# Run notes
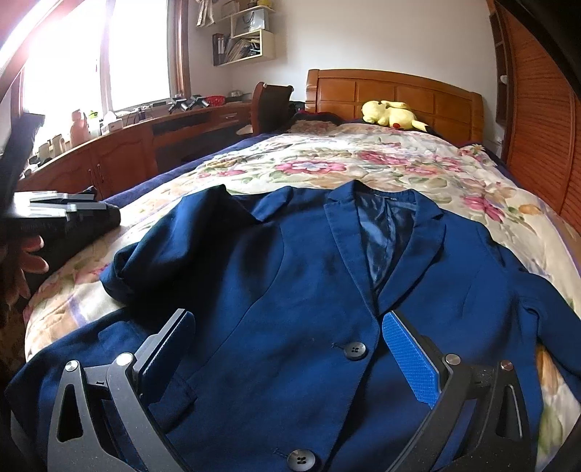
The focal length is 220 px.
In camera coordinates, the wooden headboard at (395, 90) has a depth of 46.6 inches.
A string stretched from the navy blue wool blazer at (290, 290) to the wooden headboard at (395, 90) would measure 66.5 inches.
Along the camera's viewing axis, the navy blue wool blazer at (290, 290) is 8.8 inches out.
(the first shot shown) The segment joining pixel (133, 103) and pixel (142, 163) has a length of 28.3 inches.
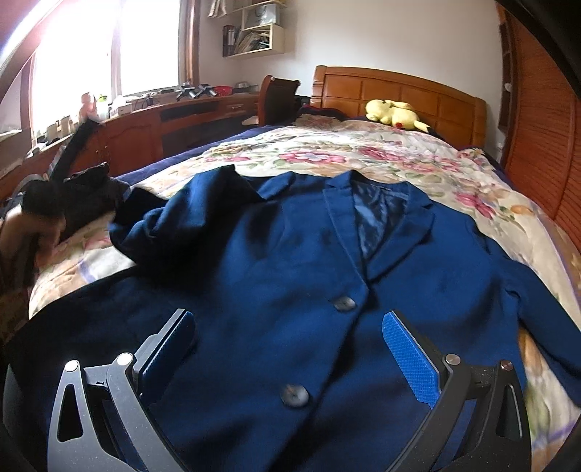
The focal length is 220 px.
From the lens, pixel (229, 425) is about 4.0 inches away.
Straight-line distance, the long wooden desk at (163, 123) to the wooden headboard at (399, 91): 63.0 inches.
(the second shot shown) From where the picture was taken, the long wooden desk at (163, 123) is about 39.2 inches away.
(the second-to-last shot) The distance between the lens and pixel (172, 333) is 3.2 inches.
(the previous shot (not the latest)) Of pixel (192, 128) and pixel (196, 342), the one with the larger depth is pixel (192, 128).
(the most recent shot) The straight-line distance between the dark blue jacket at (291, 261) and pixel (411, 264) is 6.0 inches.
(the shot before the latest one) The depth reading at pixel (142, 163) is 37.9 inches.
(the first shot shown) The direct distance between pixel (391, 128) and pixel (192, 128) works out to 49.7 inches.
